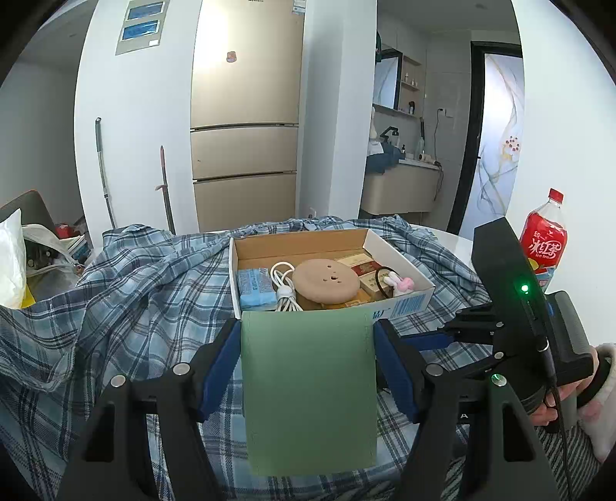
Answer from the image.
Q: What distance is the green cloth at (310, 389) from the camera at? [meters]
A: 0.101 meters
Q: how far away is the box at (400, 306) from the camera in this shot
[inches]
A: 10.3 inches
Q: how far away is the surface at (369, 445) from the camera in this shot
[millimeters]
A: 89 millimeters
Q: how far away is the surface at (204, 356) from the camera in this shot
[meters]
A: 0.078 meters
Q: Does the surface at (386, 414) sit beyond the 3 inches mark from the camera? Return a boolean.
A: true
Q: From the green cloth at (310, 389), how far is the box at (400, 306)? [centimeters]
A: 19.2 centimeters
